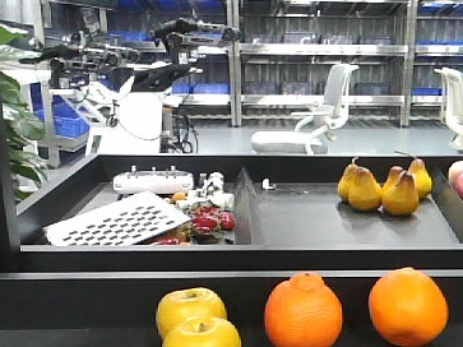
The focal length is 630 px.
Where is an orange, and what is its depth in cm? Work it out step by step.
Position in the image: (407, 304)
Edge pixels: (387, 273), (427, 343)
Apparent span = √((427 − 387)² + (343 − 273)²) = 81 px
Physical span ≈ 9.4 cm
Distance from the camera = focal length × physical span / apparent span = 630 × 9.4 / 81 = 73.1 cm
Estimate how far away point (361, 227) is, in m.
1.22
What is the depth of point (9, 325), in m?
0.78
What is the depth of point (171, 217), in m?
1.10
